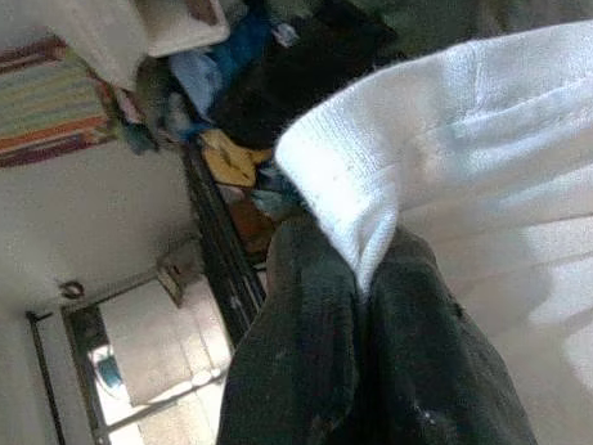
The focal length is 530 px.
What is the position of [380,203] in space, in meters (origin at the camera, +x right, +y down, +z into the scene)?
(0.012, -0.003, 0.075)

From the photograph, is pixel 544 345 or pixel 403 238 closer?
pixel 403 238

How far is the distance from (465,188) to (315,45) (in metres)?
0.775

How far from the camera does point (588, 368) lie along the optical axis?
0.367 ft

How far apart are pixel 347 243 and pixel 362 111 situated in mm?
21

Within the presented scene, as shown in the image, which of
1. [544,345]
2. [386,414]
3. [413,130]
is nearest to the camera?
[386,414]

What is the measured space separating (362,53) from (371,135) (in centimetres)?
80.2

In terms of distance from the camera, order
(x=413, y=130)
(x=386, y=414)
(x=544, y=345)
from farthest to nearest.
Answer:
(x=544, y=345)
(x=413, y=130)
(x=386, y=414)

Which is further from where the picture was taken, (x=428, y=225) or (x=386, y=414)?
(x=428, y=225)

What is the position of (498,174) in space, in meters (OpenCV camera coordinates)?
(0.037, -0.009, 0.094)

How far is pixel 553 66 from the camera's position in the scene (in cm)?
8.8

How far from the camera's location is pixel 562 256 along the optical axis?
4.31 inches

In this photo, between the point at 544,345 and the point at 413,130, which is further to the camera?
the point at 544,345

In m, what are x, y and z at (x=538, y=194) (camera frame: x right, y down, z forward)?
(0.048, -0.005, 0.102)

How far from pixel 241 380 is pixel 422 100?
0.170ft

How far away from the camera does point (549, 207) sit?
10.4 cm

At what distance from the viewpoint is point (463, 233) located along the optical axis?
102 mm

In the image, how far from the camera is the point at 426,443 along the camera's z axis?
0.057 m

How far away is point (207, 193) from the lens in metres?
0.879

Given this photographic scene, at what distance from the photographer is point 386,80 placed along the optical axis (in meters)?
0.082

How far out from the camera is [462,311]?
6.8 cm
